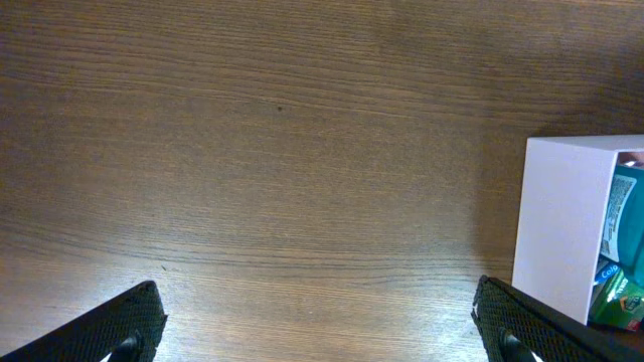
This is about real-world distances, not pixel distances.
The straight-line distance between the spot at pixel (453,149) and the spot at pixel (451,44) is 9.1 centimeters.
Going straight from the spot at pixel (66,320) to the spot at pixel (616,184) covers 51.1 centimeters.
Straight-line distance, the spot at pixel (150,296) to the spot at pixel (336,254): 24.6 centimeters.
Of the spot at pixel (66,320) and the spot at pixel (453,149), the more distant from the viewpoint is the spot at pixel (66,320).
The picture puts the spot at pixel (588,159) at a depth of 22.2 centimeters.
